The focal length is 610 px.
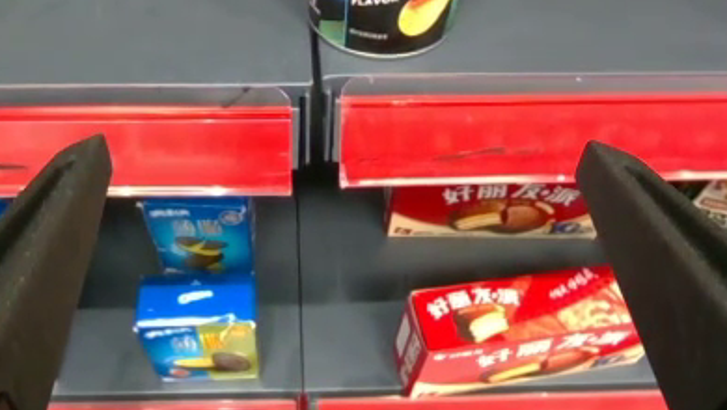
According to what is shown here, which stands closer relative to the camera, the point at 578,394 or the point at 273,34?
the point at 273,34

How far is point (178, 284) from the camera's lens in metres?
0.463

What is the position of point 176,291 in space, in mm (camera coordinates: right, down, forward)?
(-144, 67, 460)

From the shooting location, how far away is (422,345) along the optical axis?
1.562 ft

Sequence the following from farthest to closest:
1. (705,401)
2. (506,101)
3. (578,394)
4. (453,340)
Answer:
(578,394)
(453,340)
(506,101)
(705,401)

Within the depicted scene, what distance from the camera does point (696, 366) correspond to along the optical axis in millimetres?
94

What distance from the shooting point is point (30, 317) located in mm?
83

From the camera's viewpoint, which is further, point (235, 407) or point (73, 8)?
point (235, 407)

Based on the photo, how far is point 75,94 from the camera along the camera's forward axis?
237 millimetres

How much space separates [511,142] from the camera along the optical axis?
259mm

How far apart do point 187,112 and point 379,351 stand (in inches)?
14.26

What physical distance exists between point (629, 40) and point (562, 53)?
3.2 centimetres

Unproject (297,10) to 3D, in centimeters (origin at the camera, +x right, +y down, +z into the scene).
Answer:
(-3.0, -8.9, 27.1)

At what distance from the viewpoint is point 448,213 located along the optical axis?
0.589 m

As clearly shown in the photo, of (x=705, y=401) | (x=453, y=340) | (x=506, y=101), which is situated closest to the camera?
(x=705, y=401)

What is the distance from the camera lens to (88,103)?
0.240m

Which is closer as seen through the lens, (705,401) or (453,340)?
(705,401)

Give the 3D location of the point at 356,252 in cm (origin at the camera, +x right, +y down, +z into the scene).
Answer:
(-0.7, 4.6, 60.2)

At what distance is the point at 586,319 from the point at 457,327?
101mm

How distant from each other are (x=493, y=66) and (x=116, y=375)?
0.440m

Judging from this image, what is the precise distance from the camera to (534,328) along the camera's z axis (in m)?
0.482

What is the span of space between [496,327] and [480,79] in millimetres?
277

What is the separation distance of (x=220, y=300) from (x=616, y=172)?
0.382 meters
